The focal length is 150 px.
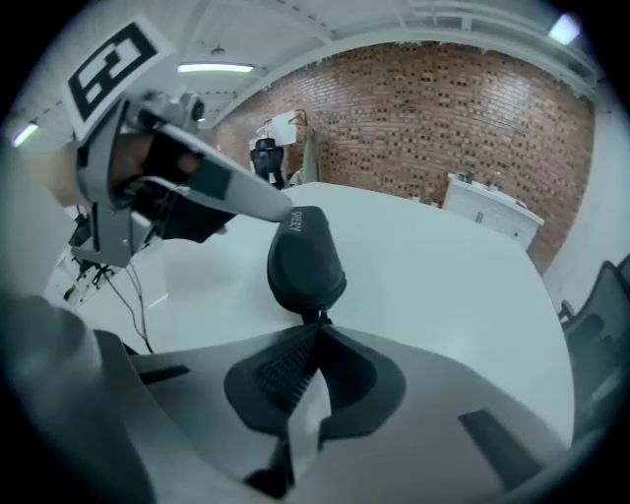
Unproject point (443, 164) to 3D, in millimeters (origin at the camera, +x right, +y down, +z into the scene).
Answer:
(1398, -978, 1210)

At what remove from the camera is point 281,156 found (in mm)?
1915

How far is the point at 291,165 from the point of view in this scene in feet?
8.28

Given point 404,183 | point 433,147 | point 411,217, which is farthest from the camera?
point 404,183

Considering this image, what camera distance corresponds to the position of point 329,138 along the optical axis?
1.90 metres

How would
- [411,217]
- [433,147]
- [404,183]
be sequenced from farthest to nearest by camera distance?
[404,183], [433,147], [411,217]

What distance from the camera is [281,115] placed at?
1.69 metres

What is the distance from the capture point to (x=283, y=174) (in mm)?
2172

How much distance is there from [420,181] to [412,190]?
14.8 cm

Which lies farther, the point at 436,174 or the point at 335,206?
the point at 436,174

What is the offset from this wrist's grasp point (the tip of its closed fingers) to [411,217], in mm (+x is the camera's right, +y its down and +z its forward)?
(238, -141, 217)

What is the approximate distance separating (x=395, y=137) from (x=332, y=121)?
0.94 meters

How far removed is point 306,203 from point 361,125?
1965mm

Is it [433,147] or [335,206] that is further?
[433,147]

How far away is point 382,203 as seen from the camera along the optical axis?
0.40 meters

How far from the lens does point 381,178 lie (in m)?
1.78

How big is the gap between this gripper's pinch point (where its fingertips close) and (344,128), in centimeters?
241.5

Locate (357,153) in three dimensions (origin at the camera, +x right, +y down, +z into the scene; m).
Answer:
(0.557, -1.374, 1.787)

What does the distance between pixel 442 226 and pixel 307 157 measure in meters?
2.00

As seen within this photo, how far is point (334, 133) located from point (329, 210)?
2.19m

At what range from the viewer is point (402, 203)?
0.40 meters

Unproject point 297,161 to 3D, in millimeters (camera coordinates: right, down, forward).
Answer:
(-348, -1633, 2417)

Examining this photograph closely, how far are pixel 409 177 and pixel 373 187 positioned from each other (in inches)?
19.67

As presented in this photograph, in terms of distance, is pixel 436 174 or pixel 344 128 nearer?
pixel 436 174

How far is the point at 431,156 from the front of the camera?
124.7cm
